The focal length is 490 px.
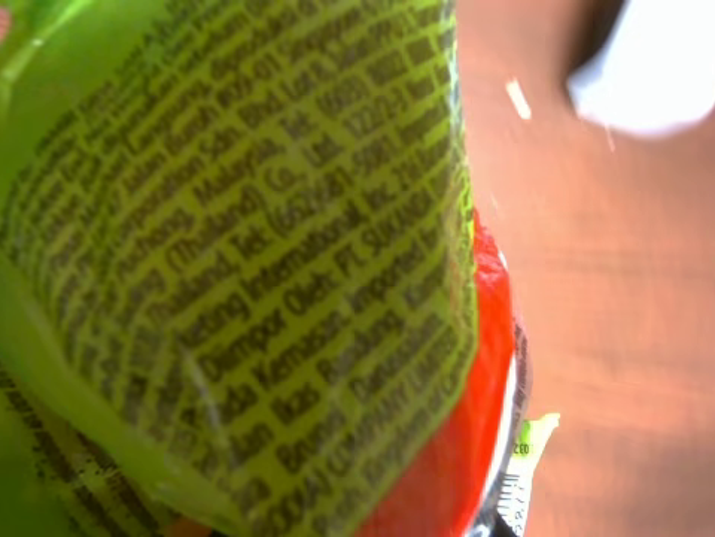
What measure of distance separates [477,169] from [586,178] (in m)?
0.10

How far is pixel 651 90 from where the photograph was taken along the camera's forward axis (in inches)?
14.51

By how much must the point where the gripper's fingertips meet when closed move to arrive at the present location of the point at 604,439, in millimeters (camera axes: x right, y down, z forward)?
(225, 121, 341)

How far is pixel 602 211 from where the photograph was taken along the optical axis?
419 millimetres

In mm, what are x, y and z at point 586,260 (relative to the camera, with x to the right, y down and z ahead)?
(199, -7, 420)

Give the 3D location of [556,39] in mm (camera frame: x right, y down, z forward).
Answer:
(165, -190, 399)

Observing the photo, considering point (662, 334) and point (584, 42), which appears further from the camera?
point (662, 334)

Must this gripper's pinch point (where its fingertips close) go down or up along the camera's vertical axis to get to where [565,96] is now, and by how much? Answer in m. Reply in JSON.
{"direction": "up", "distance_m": 0.178}

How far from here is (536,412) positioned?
1.378 ft

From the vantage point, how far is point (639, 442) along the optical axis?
445 mm

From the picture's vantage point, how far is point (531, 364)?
1.360 ft

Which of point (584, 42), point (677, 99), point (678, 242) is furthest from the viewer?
point (678, 242)

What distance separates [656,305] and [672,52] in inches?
8.43

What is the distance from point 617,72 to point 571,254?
14.6 cm

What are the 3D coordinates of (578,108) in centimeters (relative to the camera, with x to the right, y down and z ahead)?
(18.7, -13.6, 40.8)

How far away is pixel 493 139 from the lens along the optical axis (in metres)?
0.39

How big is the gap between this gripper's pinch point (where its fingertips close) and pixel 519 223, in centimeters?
34.5

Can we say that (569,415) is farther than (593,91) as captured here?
Yes

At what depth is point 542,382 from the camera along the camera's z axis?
16.50 inches

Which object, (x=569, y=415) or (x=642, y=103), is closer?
(x=642, y=103)

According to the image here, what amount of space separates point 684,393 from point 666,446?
53 mm

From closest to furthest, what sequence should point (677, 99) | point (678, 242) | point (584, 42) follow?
1. point (677, 99)
2. point (584, 42)
3. point (678, 242)

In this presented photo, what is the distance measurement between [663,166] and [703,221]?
0.07m

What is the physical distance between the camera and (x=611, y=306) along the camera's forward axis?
428mm

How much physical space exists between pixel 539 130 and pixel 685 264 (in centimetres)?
19.1

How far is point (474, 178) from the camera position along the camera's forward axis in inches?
15.42
